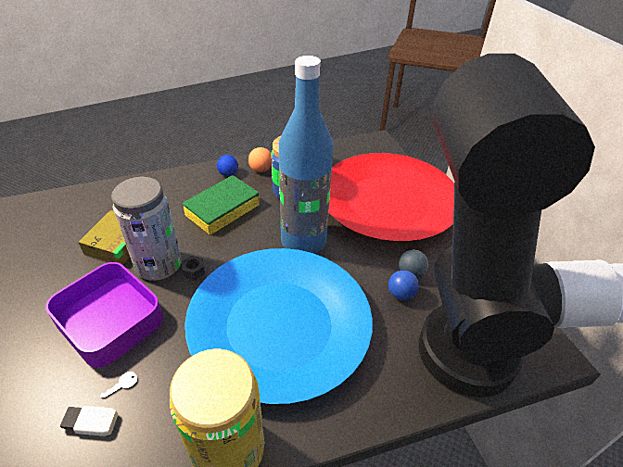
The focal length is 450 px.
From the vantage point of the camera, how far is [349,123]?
263.4 centimetres

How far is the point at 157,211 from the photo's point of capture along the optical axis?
600 mm

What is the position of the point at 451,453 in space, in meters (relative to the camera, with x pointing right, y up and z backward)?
(0.396, -0.628, -1.323)

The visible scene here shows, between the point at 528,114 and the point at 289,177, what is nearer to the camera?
the point at 528,114

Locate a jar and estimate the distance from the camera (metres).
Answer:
(218, 410), 0.392 metres

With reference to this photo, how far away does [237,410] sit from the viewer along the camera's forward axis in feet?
1.289

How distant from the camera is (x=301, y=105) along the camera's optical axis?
574mm

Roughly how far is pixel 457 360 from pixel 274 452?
0.794 feet

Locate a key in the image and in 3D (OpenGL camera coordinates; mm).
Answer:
[122, 384], at (-236, -189, -556)

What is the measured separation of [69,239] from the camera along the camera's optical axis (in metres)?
0.739

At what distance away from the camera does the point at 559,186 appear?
0.354 m

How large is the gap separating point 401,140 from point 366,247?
189.1 centimetres

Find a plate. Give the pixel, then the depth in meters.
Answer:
(391,196), 0.837 meters

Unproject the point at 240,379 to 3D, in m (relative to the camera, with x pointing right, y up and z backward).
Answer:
(-0.065, -0.134, -0.414)

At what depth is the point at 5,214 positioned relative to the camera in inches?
30.69

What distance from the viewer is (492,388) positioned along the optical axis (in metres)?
0.549

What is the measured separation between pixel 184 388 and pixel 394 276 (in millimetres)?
351

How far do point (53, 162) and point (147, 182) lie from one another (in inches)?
80.36

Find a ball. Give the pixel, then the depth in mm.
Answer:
(413,262), 673 mm

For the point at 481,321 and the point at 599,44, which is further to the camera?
the point at 599,44

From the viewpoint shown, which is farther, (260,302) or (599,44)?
(599,44)
